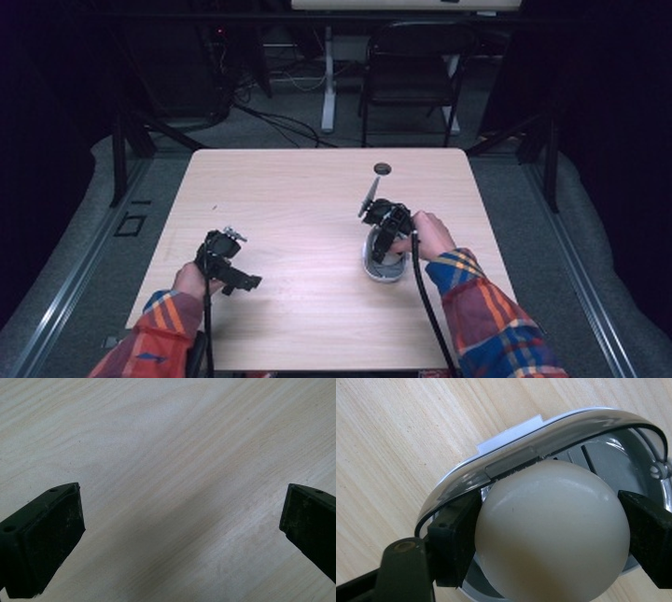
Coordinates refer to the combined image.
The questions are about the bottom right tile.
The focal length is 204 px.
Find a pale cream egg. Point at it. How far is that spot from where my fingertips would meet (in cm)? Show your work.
Where the fingertips would meet: pixel (546, 501), depth ≈ 11.2 cm
Pale cream egg: pixel (552, 528), depth ≈ 7.5 cm
Forward = object depth - fingertip depth = 7.5 - 11.2 = -3.7 cm
Right of the fingertips ≈ -0.1 cm
Down from the fingertips ≈ 0.8 cm
Straight-line distance = √(forward² + right² + down²) = √((-3.7)² + (-0.1)² + 0.8²) = 3.8 cm
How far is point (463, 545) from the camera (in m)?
0.074
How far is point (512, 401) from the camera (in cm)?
13.7
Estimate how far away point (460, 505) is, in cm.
8.0
